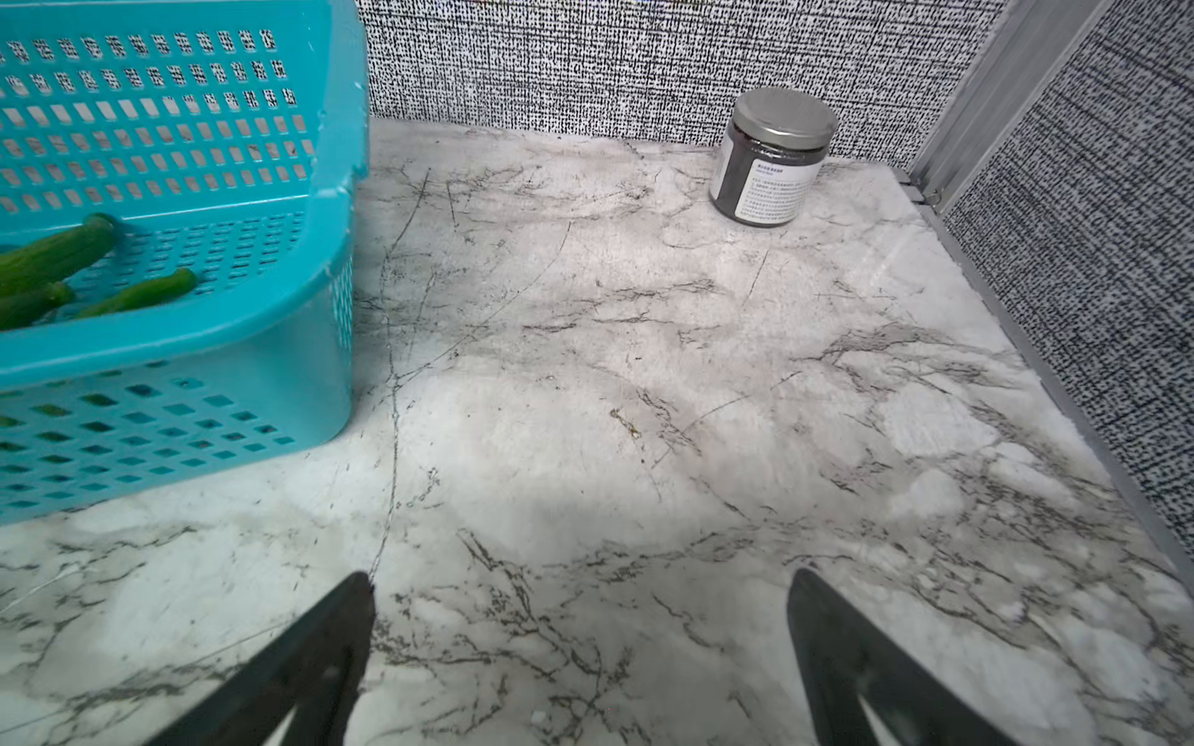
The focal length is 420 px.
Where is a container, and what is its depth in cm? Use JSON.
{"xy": [781, 128], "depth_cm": 25.8}
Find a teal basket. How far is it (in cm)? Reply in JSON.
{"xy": [184, 120], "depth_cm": 24.1}
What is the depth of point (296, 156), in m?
0.266
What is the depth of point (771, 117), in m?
0.263
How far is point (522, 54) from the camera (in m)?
0.343
